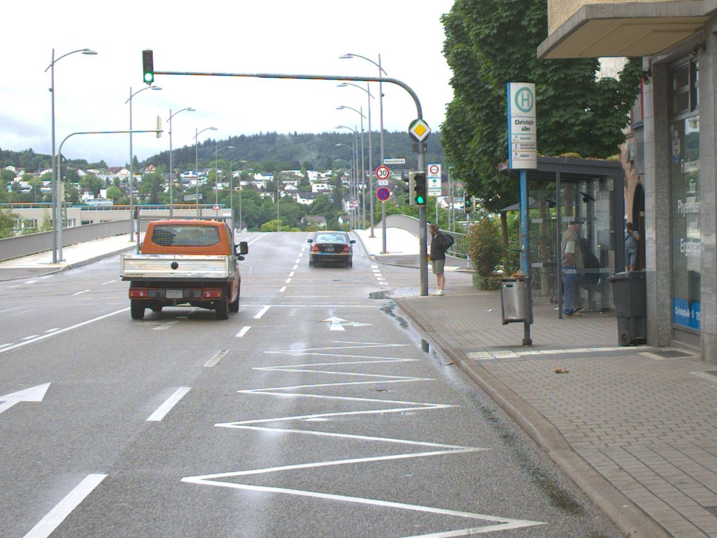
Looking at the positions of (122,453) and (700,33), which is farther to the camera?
(700,33)

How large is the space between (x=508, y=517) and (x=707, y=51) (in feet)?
33.7

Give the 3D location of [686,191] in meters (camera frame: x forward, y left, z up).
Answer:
(19.46, -3.94, 0.93)

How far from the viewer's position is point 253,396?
1564 centimetres

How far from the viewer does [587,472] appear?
10.6 meters

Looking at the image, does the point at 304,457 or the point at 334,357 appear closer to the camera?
the point at 304,457

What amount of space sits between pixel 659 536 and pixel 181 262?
72.3 ft

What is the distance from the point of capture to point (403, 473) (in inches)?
424

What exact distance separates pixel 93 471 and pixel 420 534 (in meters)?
3.03

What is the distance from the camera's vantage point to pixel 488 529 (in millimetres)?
8644

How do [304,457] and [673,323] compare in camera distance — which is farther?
[673,323]

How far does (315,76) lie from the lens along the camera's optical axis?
135 ft

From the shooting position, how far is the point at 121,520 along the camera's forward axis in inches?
346

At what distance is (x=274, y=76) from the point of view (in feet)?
135

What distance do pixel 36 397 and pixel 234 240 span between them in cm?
1676

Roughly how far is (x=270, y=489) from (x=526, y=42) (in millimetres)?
24765

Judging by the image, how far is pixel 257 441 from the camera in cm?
1230

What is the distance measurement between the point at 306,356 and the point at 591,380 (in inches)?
239

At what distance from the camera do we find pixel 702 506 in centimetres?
911

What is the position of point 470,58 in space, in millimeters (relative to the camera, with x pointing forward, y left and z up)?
(37446, -2588, 4837)

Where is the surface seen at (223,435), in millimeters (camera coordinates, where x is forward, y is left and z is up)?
(12586, 1052, -1291)

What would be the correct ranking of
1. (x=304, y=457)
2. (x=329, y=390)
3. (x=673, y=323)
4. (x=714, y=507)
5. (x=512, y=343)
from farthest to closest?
(x=512, y=343)
(x=673, y=323)
(x=329, y=390)
(x=304, y=457)
(x=714, y=507)

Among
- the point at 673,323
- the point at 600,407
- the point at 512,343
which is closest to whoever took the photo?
the point at 600,407
